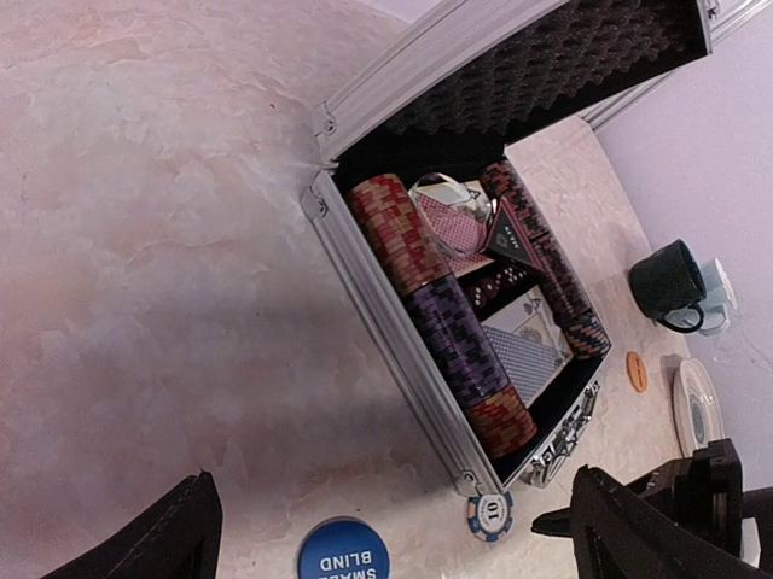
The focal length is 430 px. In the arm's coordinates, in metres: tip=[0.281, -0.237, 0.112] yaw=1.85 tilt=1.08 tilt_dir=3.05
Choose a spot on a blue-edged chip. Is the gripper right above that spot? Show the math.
Blue-edged chip: pixel (489, 512)
Spot straight below the gripper: (260, 501)
Error right in the image ≈ 0.142 m
Error up in the image ≈ -0.008 m
Image right, in the arm's axes = (cos(yaw), sin(yaw)) = (cos(1.85), sin(1.85)) = (-0.276, 0.961)
Image up, in the arm's axes = (-sin(yaw), cos(yaw)) = (-0.961, -0.276)
Move = error right × image right + error up × image up = 0.142 × (-0.276, 0.961) + (-0.008) × (-0.961, -0.276) = (-0.032, 0.139) m
Goal = tip + move = (0.281, -0.237) + (-0.032, 0.139) = (0.249, -0.098) m
Length of the move = √((-0.032)² + 0.139²) = 0.143 m
Lined up (within 0.02 m)? 0.143 ≥ 0.02, so no
